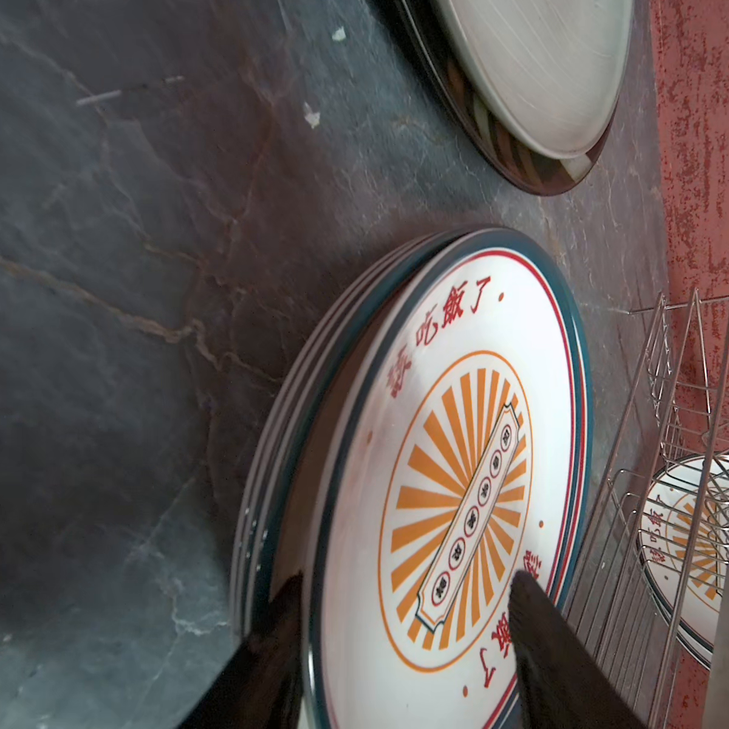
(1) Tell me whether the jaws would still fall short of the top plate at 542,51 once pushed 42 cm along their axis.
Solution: no
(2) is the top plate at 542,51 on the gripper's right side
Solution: yes
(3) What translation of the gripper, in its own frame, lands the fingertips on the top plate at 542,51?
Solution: right by 6.6 cm, up by 12.4 cm and forward by 17.2 cm
